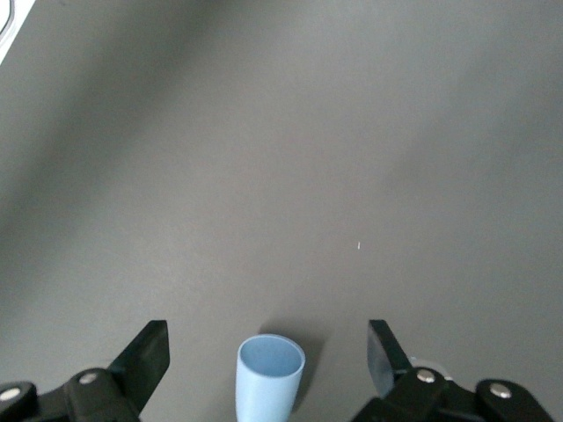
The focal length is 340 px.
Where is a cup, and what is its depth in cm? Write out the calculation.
Location: (270, 379)
Opposite edges: (236, 378), (301, 378)
Apparent size = 301 − 236 = 65 px
Actual size ≈ 7.3 cm
Depth = focal length × actual size ÷ apparent size = 340 × 7.3 ÷ 65 = 38.2 cm
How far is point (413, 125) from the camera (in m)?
0.388
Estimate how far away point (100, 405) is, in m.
0.088
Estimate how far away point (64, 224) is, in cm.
45.3
